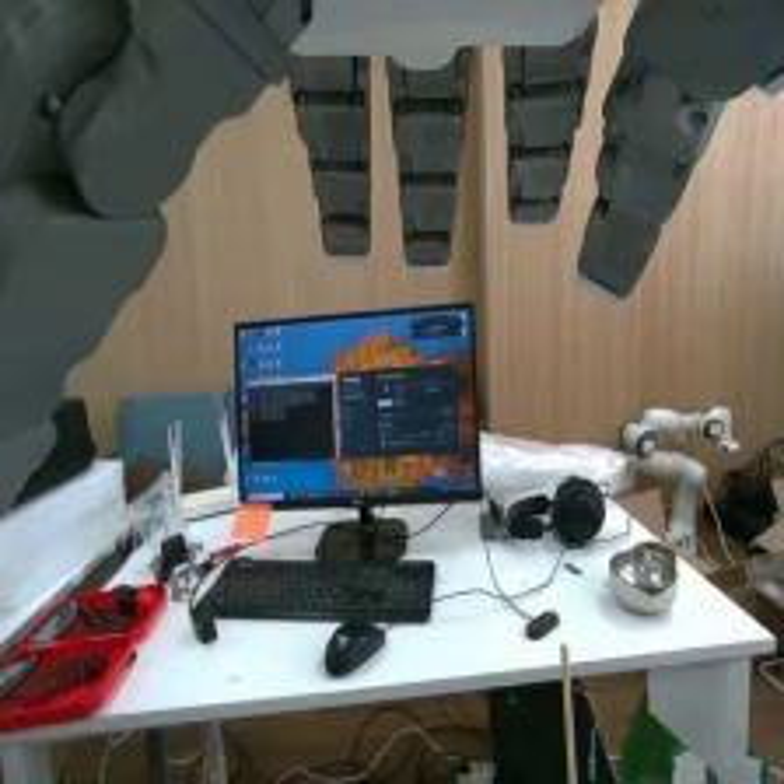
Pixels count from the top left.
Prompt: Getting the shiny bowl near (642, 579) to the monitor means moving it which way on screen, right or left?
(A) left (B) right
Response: A

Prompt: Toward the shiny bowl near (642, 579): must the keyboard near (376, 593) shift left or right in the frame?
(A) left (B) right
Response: B

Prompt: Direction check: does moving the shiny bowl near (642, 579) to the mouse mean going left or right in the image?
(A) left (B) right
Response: A

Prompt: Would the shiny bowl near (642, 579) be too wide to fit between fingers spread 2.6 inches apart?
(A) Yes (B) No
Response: A

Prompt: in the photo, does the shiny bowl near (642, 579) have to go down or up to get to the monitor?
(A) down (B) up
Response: B

